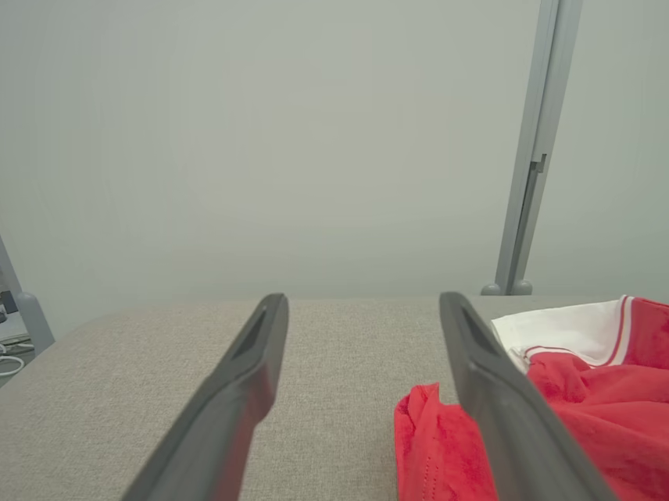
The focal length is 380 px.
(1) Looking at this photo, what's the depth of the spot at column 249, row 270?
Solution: 782 mm
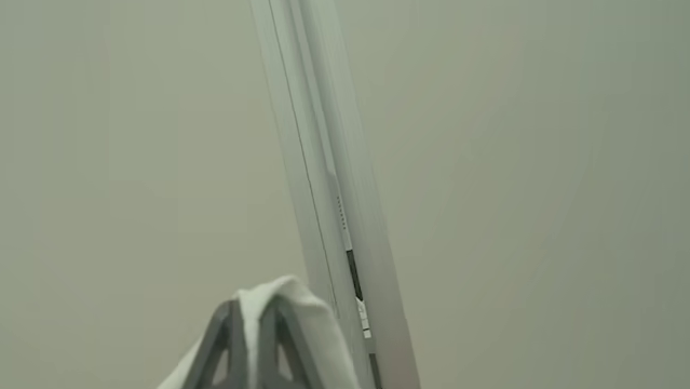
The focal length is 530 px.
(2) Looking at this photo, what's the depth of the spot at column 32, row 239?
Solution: 441 mm
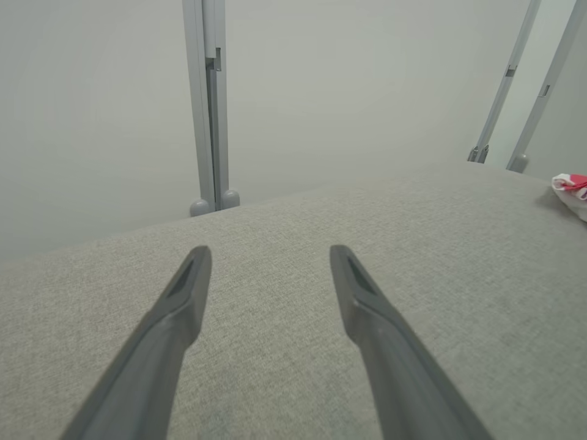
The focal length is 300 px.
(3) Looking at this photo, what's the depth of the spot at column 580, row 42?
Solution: 844 mm
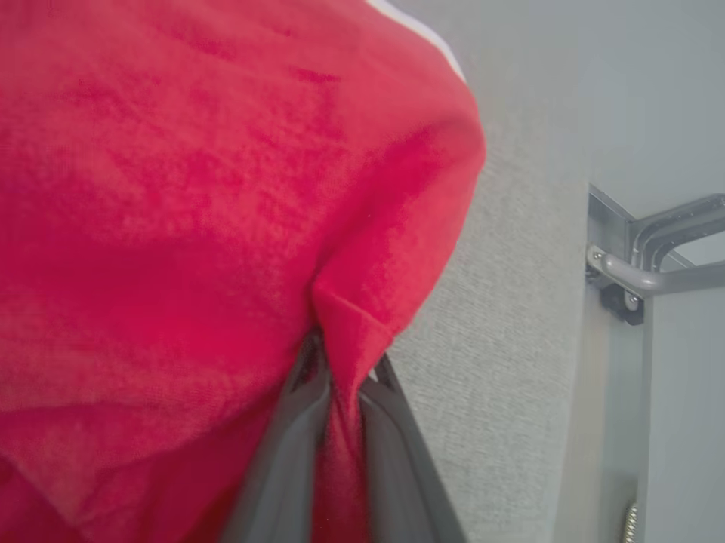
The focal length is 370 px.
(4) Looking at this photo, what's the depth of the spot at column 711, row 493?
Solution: 581 mm
